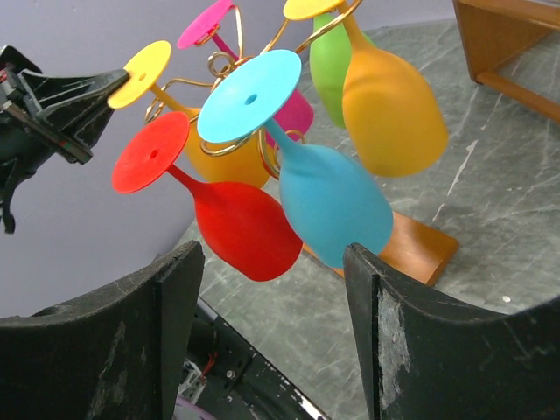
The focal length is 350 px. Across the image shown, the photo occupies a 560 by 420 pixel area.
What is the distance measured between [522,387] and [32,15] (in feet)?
2.45

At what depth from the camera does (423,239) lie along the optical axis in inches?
17.63

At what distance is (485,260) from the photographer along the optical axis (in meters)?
0.41

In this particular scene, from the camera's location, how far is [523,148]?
0.46 metres

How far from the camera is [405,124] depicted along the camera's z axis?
280mm

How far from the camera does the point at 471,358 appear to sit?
0.05m

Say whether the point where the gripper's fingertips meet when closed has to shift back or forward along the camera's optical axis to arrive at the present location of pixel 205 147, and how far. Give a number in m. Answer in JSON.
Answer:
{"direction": "forward", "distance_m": 0.068}

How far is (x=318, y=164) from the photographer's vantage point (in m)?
0.24

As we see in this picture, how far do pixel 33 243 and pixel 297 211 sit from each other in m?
0.60

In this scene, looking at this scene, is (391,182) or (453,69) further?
(453,69)

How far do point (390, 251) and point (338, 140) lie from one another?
11.09 inches

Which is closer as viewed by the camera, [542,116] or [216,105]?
[216,105]

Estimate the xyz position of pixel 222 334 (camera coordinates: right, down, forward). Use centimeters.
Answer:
(-10.5, 21.0, 56.6)

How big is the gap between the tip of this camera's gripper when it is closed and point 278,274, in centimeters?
19.8

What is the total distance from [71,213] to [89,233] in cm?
5.3

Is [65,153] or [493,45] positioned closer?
[65,153]

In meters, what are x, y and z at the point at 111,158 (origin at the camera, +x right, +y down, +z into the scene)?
(-0.346, -0.096, 0.677)

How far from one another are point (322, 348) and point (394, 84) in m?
0.35

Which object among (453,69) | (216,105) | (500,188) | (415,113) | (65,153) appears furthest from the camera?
(453,69)

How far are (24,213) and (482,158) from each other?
29.91 inches

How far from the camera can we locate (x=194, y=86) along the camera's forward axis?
0.74 m

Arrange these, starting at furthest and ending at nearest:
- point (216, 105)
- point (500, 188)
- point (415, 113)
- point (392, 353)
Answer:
point (500, 188)
point (415, 113)
point (216, 105)
point (392, 353)

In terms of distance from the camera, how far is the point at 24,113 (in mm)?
289

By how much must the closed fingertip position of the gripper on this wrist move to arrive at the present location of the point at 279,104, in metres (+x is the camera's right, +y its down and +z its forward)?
(-0.001, -0.071, 0.033)

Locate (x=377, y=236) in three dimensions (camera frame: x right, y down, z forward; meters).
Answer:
(0.074, 0.024, 0.282)

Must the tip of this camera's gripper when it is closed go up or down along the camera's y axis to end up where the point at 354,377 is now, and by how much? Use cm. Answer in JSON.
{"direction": "down", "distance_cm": 19.3}

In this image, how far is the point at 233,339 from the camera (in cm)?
55.0
